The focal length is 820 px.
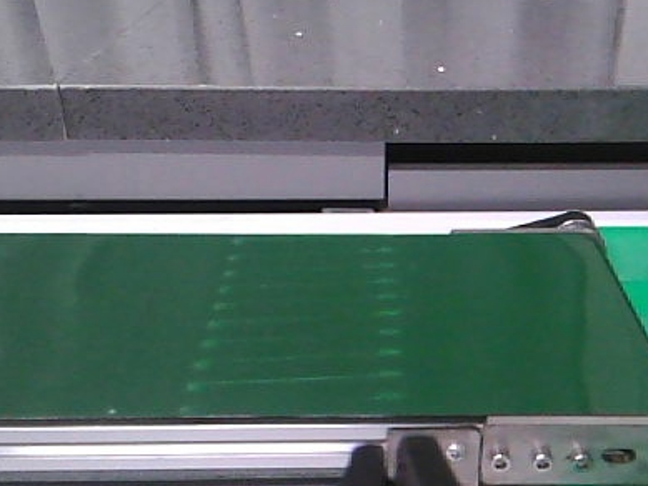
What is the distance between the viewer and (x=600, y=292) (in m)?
0.362

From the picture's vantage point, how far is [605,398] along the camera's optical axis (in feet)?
0.955

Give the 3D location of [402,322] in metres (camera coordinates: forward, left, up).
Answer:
(0.346, -0.033, -0.034)

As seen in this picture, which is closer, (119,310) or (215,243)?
(119,310)

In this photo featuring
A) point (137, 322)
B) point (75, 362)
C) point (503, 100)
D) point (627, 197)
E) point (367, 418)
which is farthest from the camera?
point (627, 197)

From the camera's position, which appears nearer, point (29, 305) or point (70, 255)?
point (29, 305)

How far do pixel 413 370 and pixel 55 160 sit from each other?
385mm

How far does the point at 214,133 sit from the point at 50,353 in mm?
277

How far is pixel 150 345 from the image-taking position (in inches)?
13.22

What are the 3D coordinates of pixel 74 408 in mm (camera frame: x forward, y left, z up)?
(300, 89, -59)

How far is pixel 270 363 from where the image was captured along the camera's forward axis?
12.67 inches

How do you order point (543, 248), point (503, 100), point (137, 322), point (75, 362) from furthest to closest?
point (503, 100), point (543, 248), point (137, 322), point (75, 362)

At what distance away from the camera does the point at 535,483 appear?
0.286 m

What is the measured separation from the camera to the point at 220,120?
0.576 m

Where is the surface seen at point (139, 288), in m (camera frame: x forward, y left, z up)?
(0.378, 0.083, -0.021)

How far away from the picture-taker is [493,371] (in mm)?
310

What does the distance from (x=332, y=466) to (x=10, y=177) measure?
0.414m

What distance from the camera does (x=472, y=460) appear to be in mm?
286

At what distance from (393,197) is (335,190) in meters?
0.044

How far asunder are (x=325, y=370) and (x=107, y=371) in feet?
0.274

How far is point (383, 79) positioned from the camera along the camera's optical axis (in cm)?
58.2

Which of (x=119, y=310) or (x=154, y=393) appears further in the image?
(x=119, y=310)

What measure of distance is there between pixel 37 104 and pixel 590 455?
0.440 m
